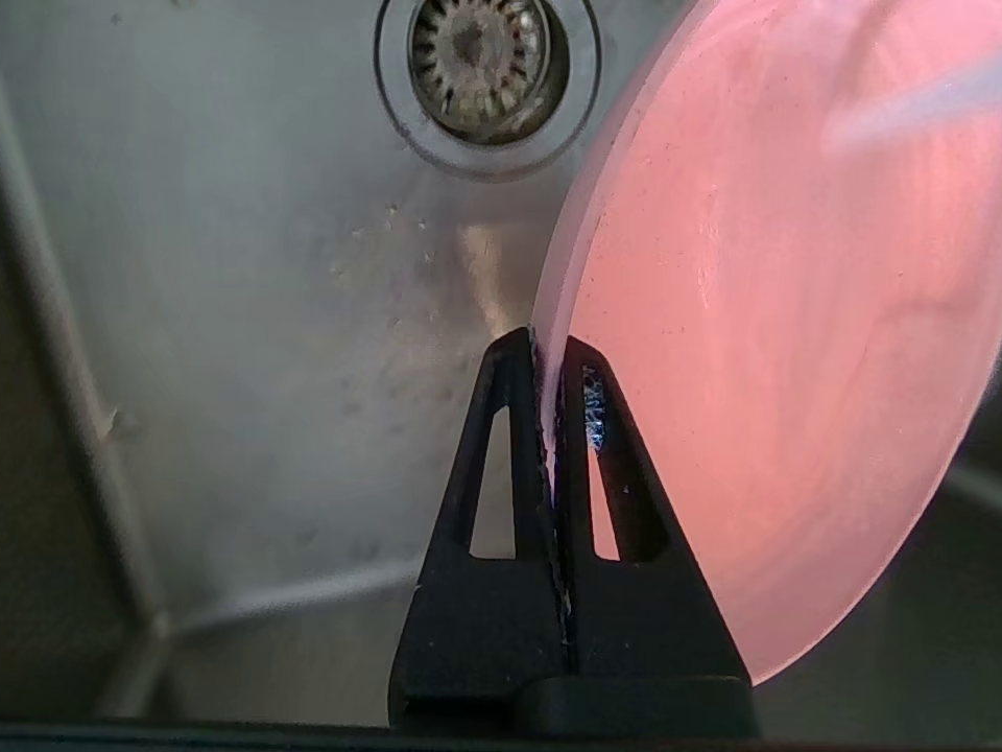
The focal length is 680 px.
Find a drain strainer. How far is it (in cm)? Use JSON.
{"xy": [484, 53], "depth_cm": 34.6}
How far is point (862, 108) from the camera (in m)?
0.18
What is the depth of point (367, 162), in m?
0.34
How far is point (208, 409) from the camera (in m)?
0.35
